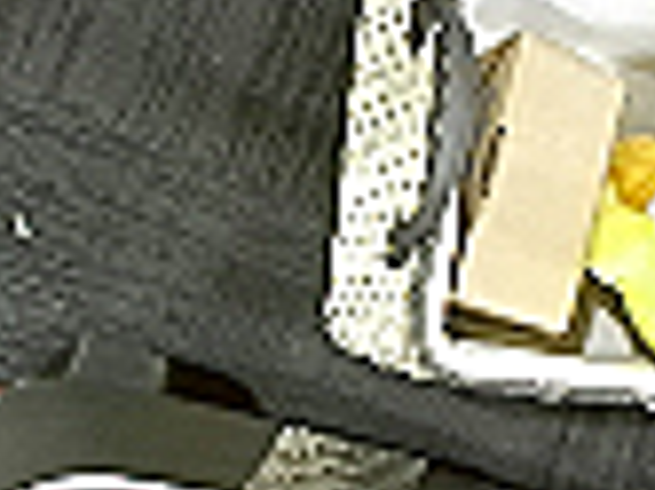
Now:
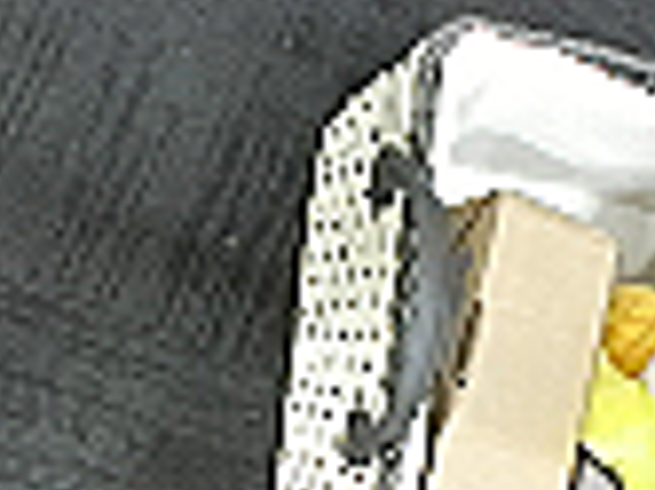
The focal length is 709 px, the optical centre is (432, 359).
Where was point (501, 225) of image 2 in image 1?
[523, 58]
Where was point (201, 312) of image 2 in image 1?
[259, 158]
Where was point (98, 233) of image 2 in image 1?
[173, 83]
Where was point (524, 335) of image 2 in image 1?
[540, 159]
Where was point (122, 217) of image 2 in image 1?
[192, 69]
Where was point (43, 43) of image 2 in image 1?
out of view
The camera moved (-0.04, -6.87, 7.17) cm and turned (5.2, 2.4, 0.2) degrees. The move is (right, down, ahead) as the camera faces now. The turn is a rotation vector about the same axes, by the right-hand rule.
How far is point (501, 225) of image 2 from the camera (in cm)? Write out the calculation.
Match in image 1: (523, 58)
Lens distortion: small
Without the rotation = (523, 58) rotated by (-5.2, -2.4, -0.2) degrees = (490, 132)
Parallax in y = 132 - 225 = -93 px
Pixels from centre = 132 - 359 = -227 px
Depth = (focal length * move down - pixels from centre * move ahead) / parallax = (709 * (-6.87) - (-227) * 7.17) / (-93) = (-4870.83 - (-1627.59)) / (-93) = -3243.24 / (-93) = 34.9 cm
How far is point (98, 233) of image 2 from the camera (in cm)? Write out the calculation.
Match in image 1: (173, 83)
Lens distortion: small
Without the rotation = (173, 83) rotated by (-5.2, -2.4, -0.2) degrees = (146, 152)
Parallax in y = 152 - 233 = -81 px
Pixels from centre = 152 - 359 = -207 px
Depth = (focal length * move down - pixels from centre * move ahead) / parallax = (709 * (-6.87) - (-207) * 7.17) / (-81) = (-4870.83 - (-1484.19)) / (-81) = -3386.64 / (-81) = 41.8 cm
